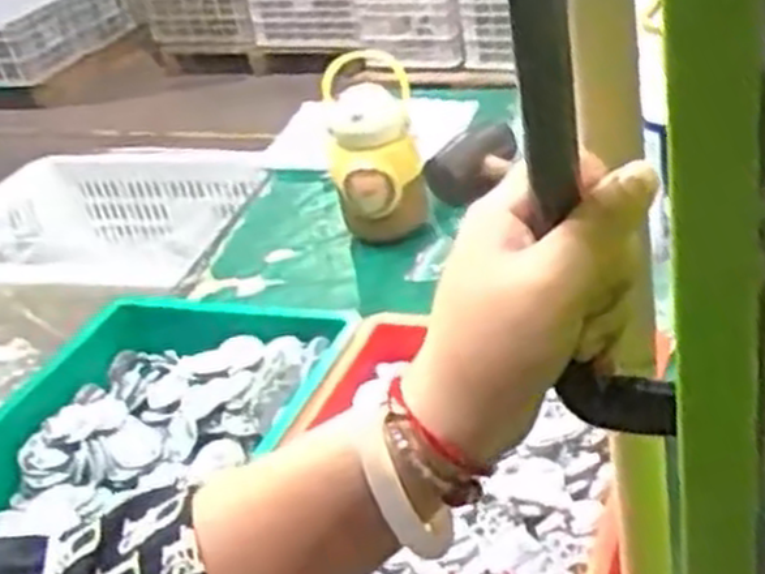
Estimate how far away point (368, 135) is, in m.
1.133
